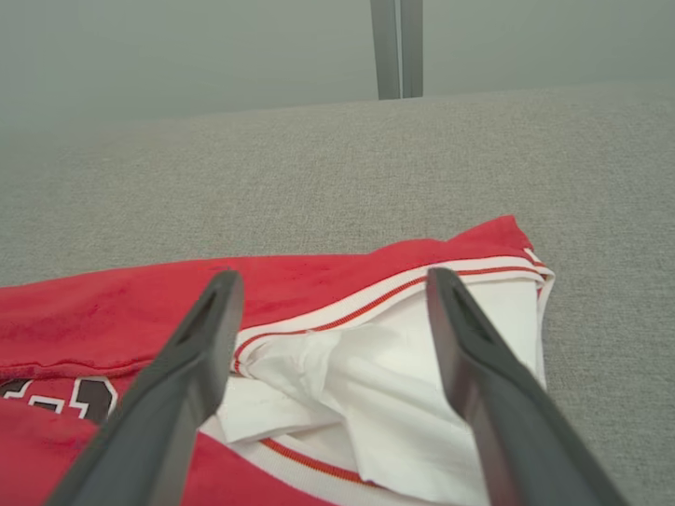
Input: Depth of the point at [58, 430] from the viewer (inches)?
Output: 8.3in
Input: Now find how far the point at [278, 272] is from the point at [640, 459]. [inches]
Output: 7.3in
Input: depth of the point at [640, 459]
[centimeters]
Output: 18.6cm
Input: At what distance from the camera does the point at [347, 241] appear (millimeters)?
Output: 290mm
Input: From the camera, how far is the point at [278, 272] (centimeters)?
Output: 26.1cm
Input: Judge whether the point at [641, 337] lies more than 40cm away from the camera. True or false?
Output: False
